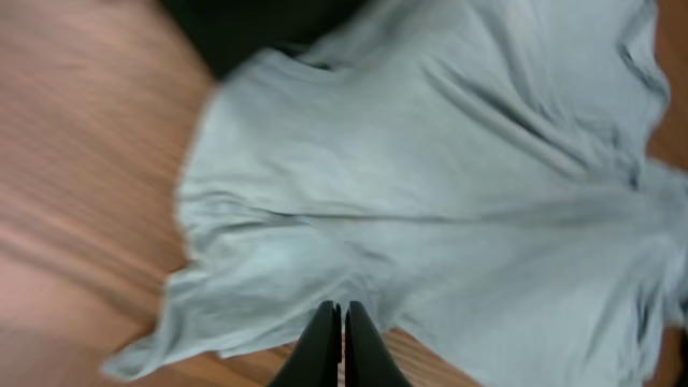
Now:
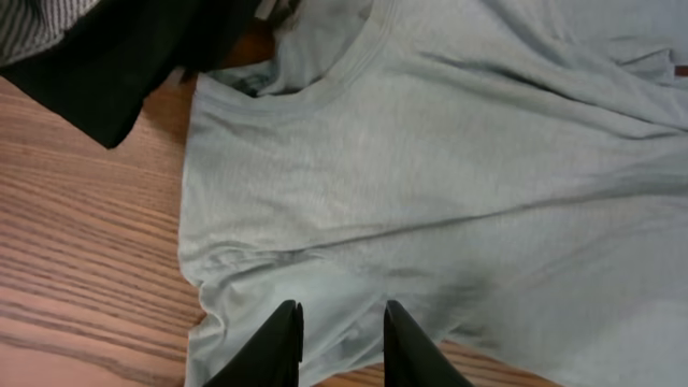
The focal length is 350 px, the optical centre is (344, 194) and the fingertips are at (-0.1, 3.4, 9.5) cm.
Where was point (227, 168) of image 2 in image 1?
[247, 122]
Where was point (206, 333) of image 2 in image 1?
[188, 279]
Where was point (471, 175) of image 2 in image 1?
[447, 182]
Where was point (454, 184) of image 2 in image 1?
[432, 187]
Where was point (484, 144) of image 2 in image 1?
[463, 158]
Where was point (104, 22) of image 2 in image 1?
out of view
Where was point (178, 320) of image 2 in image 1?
[163, 256]
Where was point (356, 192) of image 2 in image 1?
[351, 174]
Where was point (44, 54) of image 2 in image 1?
out of view
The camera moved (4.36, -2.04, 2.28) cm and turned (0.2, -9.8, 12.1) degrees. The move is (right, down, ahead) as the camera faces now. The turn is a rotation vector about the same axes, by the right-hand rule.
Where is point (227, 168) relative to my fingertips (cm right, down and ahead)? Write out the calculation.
In image 1: (247, 122)
Lens distortion: small
Without the rotation = (247, 122) rotated by (-0.2, 9.8, -12.1) degrees = (297, 141)
Parallax in x = 297 - 227 = 70 px
Pixels from centre = 297 - 344 = -47 px
Depth = (focal length * move right - pixels from centre * move ahead) / parallax = (350 * 4.36 - (-47) * 2.28) / 70 = (1526 - (-107.16)) / 70 = 1633.16 / 70 = 23.3 cm
Right of the camera = (x - centre x) * depth / focal length = (227 - 344) * 23.3 / 350 = -7.8 cm
Down from the camera = (y - centre y) * depth / focal length = (168 - 194) * 23.3 / 350 = -1.7 cm
From the fingertips = (right, down, depth) - fingertips = (-7.8, -1.7, 23.3) - (-0.1, 3.4, 9.5) = (-7.7, -5.1, 13.8) cm
Would the fingertips close on that exact spot? no
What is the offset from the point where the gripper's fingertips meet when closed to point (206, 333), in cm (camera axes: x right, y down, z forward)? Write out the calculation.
In image 1: (188, 279)
Lens distortion: small
Without the rotation = (188, 279) rotated by (-0.2, 9.8, -12.1) degrees = (275, 299)
Parallax in x = 275 - 206 = 69 px
Pixels from centre = 275 - 344 = -69 px
Depth = (focal length * move right - pixels from centre * move ahead) / parallax = (350 * 4.36 - (-69) * 2.28) / 69 = (1526 - (-157.32)) / 69 = 1683.32 / 69 = 24.4 cm
Right of the camera = (x - centre x) * depth / focal length = (206 - 344) * 24.4 / 350 = -9.6 cm
Down from the camera = (y - centre y) * depth / focal length = (333 - 194) * 24.4 / 350 = 9.7 cm
From the fingertips = (right, down, depth) - fingertips = (-9.6, 9.7, 24.4) - (-0.1, 3.4, 9.5) = (-9.5, 6.3, 14.9) cm
Would the fingertips close on that exact spot? no
